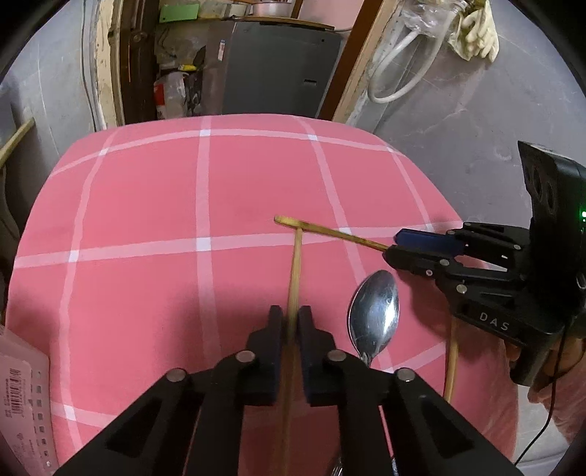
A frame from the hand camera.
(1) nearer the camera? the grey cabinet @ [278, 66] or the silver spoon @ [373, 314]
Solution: The silver spoon
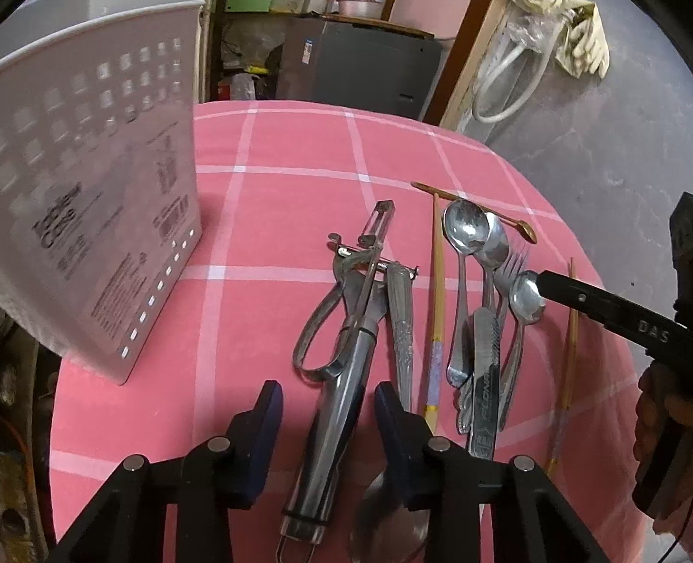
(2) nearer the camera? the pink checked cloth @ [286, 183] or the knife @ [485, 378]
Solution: The knife
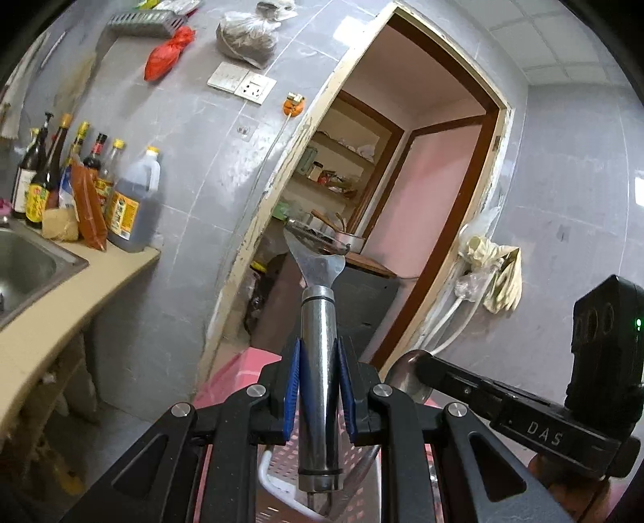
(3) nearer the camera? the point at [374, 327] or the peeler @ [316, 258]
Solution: The peeler @ [316, 258]
